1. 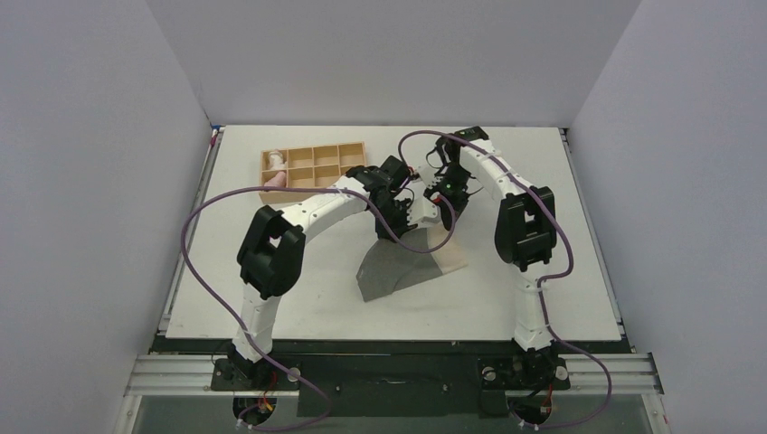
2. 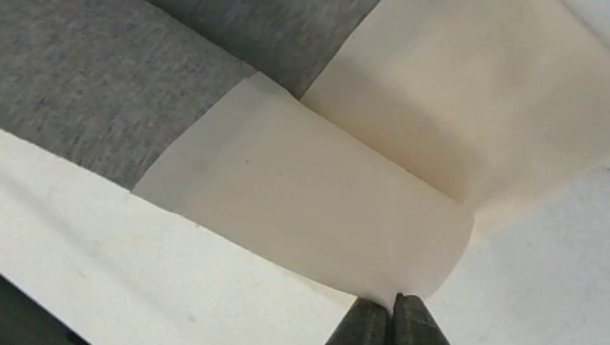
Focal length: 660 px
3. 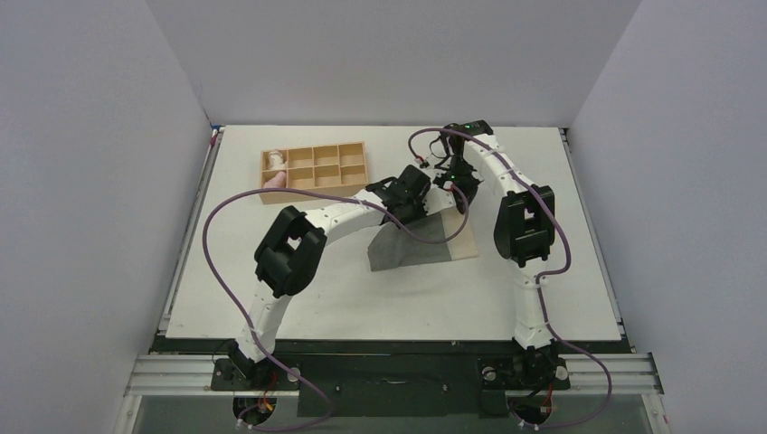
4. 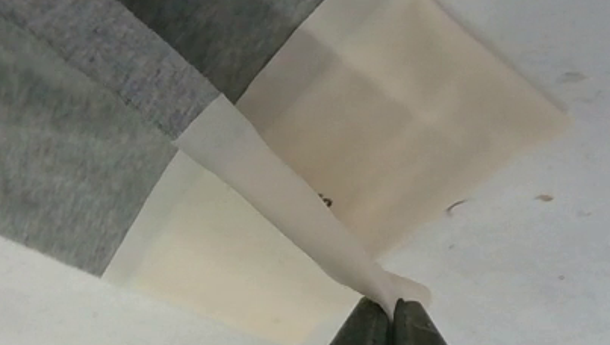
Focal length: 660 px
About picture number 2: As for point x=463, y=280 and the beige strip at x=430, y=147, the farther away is point x=463, y=280.
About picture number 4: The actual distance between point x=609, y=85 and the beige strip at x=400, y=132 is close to 5.7 cm.
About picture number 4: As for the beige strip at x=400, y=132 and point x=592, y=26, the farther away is the beige strip at x=400, y=132.
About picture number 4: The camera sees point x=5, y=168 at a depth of 20.0 cm.
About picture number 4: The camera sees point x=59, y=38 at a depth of 15.9 cm.
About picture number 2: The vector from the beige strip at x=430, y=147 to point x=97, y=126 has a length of 8.7 cm.
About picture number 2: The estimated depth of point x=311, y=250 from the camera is 17.2 cm.
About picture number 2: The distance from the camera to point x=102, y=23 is 16.2 cm.
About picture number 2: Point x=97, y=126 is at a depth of 16.2 cm.
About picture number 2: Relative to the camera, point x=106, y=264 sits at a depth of 31.3 cm.
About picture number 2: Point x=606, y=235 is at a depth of 18.8 cm.
